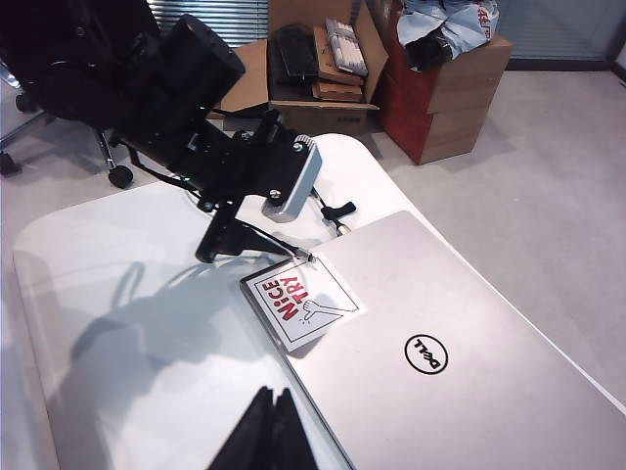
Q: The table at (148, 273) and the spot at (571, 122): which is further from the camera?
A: The spot at (571, 122)
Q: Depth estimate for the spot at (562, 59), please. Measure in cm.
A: About 254.8 centimetres
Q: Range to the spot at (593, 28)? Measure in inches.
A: About 96.7 inches
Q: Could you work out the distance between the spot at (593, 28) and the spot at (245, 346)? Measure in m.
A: About 2.862 metres
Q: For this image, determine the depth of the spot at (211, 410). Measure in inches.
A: About 14.7 inches
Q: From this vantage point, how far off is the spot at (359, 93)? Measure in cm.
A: About 185.9 centimetres
